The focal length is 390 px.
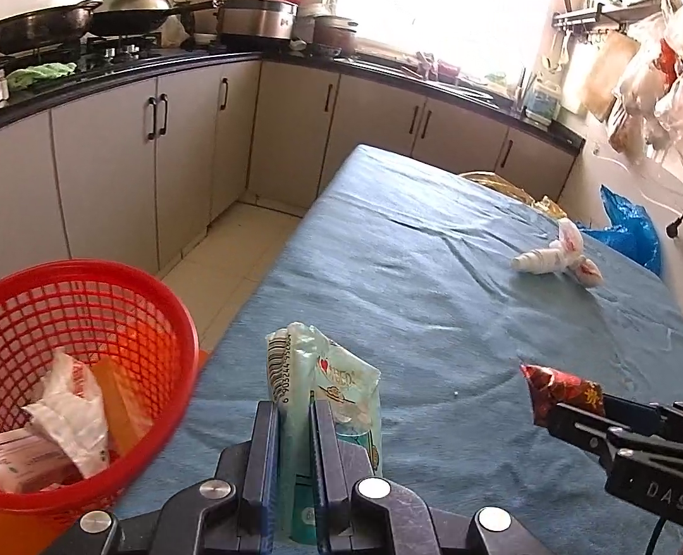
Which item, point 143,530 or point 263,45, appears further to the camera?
point 263,45

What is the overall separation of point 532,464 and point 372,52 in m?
2.139

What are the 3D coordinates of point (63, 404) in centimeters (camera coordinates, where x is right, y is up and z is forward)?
(-14.8, -6.6, 16.1)

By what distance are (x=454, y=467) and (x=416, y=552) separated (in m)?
0.169

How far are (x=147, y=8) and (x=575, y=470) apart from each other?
1.425 meters

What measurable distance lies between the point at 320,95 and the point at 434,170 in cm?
109.5

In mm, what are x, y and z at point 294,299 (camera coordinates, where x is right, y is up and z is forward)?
(-35, -16, 284)

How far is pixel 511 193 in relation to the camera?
1023 millimetres

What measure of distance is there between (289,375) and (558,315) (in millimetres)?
364

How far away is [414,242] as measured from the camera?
0.409 meters

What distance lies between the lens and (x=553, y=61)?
153.1 cm

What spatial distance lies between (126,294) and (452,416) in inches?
9.97

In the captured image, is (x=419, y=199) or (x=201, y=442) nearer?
(x=201, y=442)

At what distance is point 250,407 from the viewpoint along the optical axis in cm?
20.1

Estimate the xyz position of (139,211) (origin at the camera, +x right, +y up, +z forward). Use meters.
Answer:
(-0.591, 0.206, 1.030)

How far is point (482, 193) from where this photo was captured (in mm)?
630

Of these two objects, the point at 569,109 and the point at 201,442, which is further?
the point at 569,109

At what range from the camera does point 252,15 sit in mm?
1355

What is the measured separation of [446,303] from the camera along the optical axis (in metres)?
0.333

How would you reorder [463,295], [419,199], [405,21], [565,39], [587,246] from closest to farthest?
[463,295] → [419,199] → [587,246] → [565,39] → [405,21]

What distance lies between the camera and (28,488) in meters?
0.149

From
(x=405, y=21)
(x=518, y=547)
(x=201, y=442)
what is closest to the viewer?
(x=518, y=547)

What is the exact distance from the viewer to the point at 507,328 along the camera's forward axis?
1.083 feet
